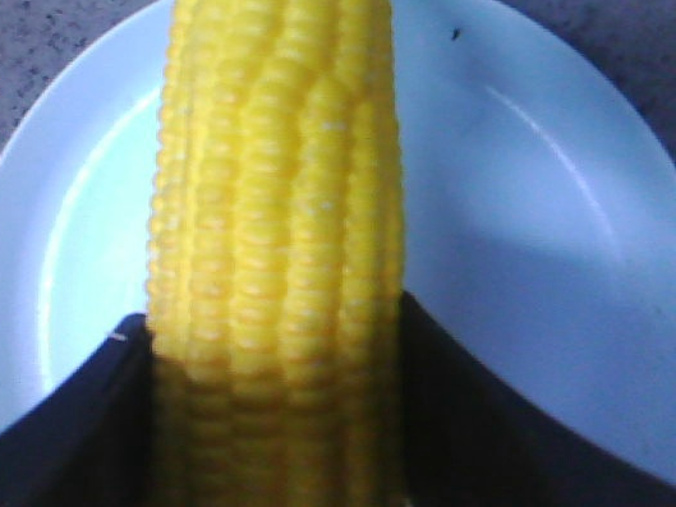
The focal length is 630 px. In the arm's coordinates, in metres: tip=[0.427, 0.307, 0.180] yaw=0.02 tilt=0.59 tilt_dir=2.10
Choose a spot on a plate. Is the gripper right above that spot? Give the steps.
Plate: pixel (541, 184)
Where the gripper would land: (279, 358)
Error right in the picture: about 0.052 m
Error up in the picture: about 0.036 m
Picture right, in the arm's axes = (cos(yaw), sin(yaw)) = (cos(0.02), sin(0.02)) = (1.000, 0.020)
Picture up, in the arm's axes = (-sin(yaw), cos(yaw)) = (-0.020, 1.000)
Move = error right * picture right + error up * picture up = 0.052 * (1.000, 0.020) + 0.036 * (-0.020, 1.000) = (0.051, 0.037) m
Target = tip + move = (0.427, 0.307) + (0.051, 0.037) = (0.478, 0.344) m
Distance to move = sqrt(0.051^2 + 0.037^2) = 0.063 m
Lined up (within 0.02 m)? 0.063 >= 0.02, so no
